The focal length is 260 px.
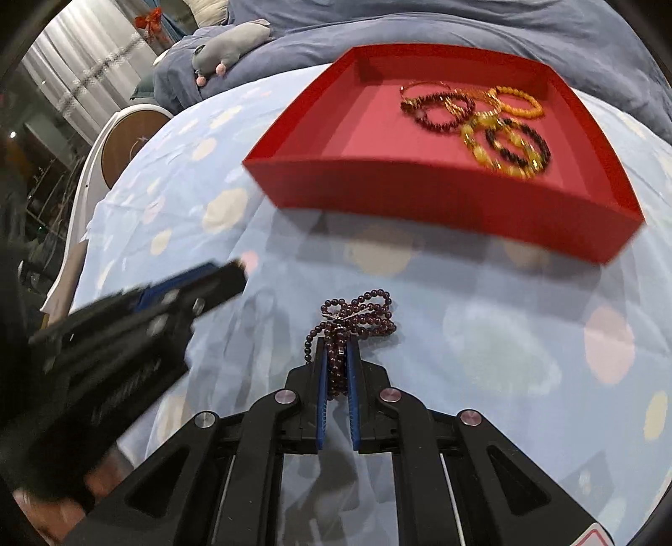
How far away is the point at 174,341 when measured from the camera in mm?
69

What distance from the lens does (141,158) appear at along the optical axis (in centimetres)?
41.9

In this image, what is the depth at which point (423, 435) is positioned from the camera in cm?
6.0

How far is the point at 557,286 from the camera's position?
10.7cm

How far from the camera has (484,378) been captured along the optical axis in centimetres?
10.4

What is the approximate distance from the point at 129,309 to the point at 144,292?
1.3cm

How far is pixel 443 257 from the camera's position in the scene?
0.135 metres

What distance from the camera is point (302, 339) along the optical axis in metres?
0.139

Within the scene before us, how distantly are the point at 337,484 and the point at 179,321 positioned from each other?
0.348 ft

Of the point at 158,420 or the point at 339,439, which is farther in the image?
the point at 158,420

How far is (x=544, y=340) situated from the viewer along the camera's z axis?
0.328 feet

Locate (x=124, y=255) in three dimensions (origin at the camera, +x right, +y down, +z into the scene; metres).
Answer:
(-0.268, -0.034, 0.247)

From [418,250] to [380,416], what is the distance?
0.096 m

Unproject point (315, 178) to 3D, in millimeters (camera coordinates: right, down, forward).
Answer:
(-12, -59, 140)

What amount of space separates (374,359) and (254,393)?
0.071m

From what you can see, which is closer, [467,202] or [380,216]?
[467,202]

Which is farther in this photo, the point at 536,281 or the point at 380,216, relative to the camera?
the point at 380,216
